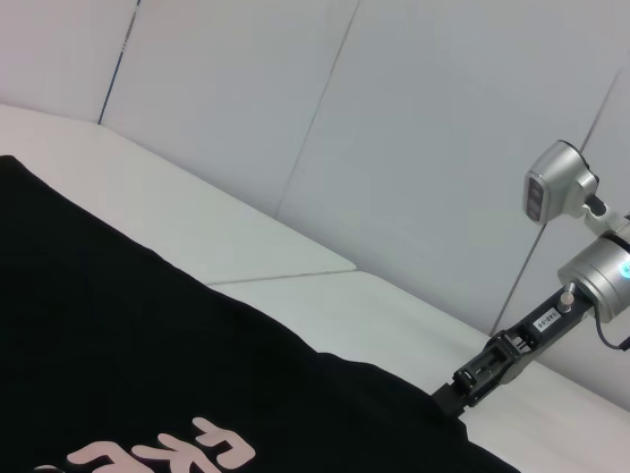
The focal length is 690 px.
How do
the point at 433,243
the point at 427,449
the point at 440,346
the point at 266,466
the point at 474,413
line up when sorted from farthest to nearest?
the point at 433,243
the point at 440,346
the point at 474,413
the point at 427,449
the point at 266,466

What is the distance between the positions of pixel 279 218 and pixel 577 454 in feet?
1.823

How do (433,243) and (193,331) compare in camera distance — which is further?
(433,243)

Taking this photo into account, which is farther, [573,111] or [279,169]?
[279,169]

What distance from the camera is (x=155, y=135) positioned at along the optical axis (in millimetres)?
1136

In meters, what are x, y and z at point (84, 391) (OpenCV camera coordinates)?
(-0.136, 0.092, 0.411)

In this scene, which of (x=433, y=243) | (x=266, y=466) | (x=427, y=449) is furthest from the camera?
(x=433, y=243)

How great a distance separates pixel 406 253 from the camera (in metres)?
0.952

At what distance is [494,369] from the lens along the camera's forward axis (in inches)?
22.13

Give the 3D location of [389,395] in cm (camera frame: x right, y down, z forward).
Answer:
(6.1, 13.0, 56.7)

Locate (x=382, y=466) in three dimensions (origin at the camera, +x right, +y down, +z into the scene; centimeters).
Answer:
(4.5, 15.2, 45.9)

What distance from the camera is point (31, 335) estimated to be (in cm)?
44.6

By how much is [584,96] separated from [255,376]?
0.551m

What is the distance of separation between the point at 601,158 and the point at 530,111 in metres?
0.101

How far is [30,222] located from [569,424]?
551 mm

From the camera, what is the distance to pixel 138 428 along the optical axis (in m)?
0.398

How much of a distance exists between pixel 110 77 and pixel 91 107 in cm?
5.8

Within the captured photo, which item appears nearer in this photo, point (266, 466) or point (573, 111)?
point (266, 466)

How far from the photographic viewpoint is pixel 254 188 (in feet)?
3.487

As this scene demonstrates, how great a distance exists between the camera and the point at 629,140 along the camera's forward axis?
806 mm

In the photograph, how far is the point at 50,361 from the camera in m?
0.427

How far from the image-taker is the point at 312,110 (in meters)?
1.007

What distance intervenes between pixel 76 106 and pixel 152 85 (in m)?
0.127
